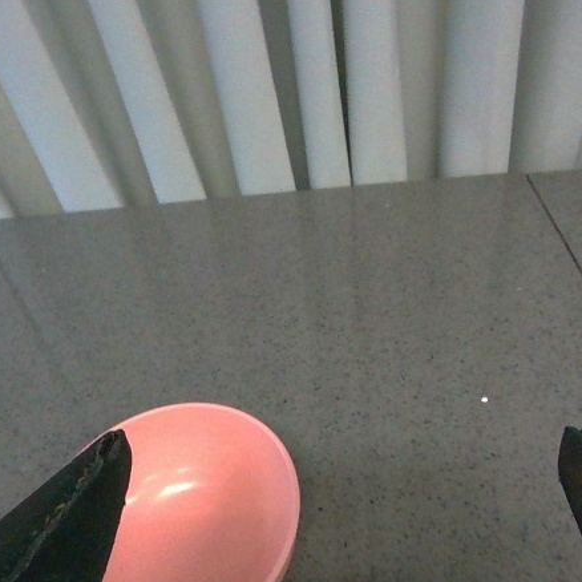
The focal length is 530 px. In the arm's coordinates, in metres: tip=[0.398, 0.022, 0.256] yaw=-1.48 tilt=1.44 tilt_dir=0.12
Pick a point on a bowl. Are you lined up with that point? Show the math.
Bowl: at (207, 508)
Where the gripper would land if lowered straight down: below the image
Gap right in the image ≈ -0.086 m
Gap up in the image ≈ 0.117 m
Image right, in the arm's axes = (cos(yaw), sin(yaw)) = (cos(-1.48), sin(-1.48)) = (0.091, -0.996)
Image up, in the arm's axes = (-sin(yaw), cos(yaw)) = (0.996, 0.091)
Move = gap right · image right + gap up · image up = -0.086 · (0.091, -0.996) + 0.117 · (0.996, 0.091) = (0.109, 0.096) m
Goal = tip + move = (0.398, 0.022) + (0.109, 0.096) = (0.507, 0.118) m
Length of the move = √(0.109² + 0.096²) = 0.145 m
Lined up (within 0.02 m)? 0.145 ≥ 0.02, so no
